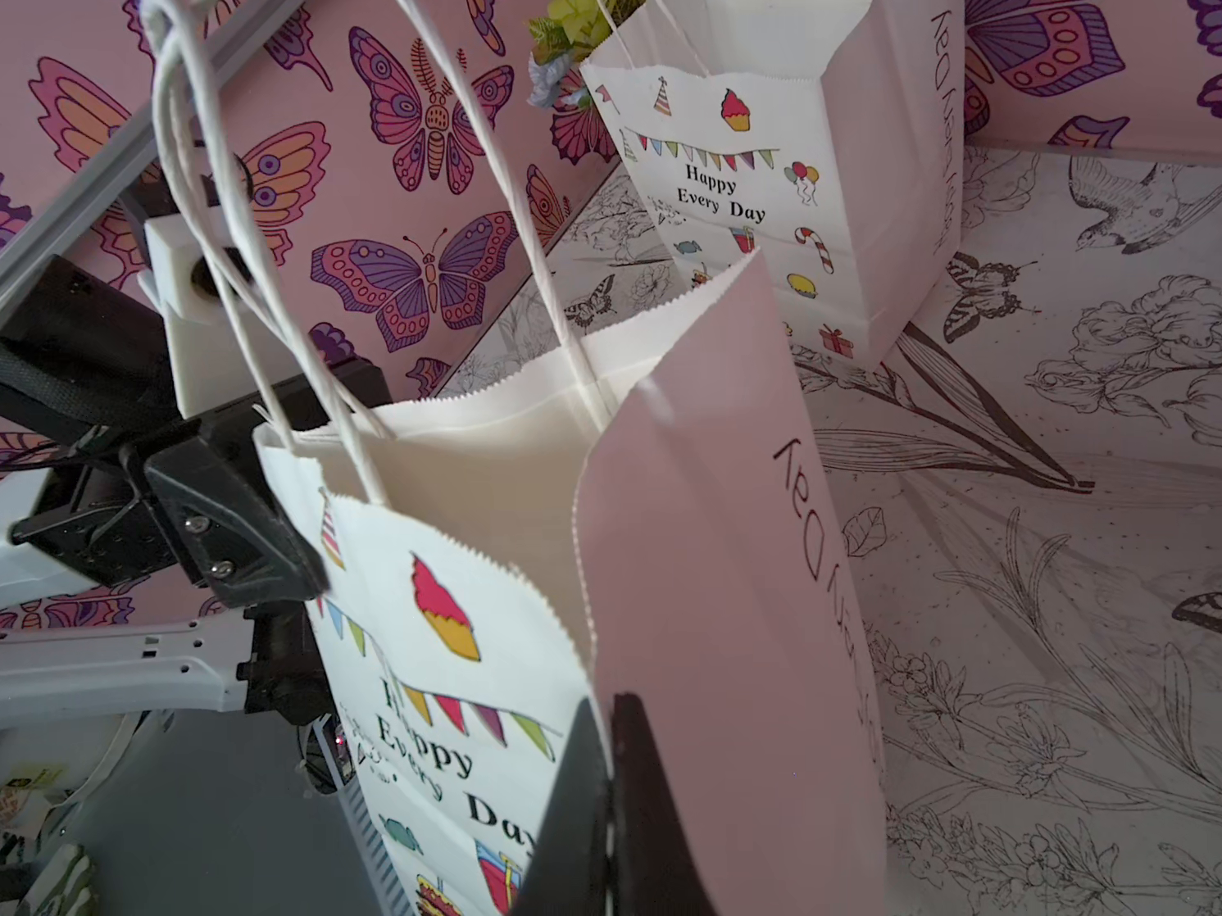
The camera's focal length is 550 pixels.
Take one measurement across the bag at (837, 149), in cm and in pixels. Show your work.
Real size ≈ 24.9 cm
Edges: (623, 149), (961, 149)
Apparent size = 961 - 623 = 338 px
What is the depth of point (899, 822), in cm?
33.8
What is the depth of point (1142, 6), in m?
0.41
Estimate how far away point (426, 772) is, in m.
0.17
